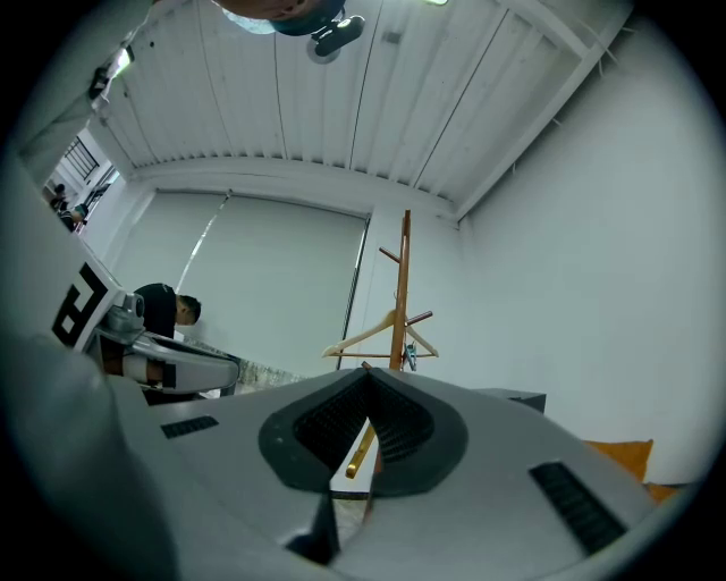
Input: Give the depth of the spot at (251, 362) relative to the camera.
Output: 118 cm.
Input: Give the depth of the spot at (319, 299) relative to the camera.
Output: 147 cm.
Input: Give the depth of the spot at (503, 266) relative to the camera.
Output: 117 cm.
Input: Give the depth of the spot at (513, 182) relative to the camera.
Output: 110 cm.
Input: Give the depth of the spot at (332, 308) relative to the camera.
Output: 147 cm.
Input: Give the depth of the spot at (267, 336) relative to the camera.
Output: 127 cm.
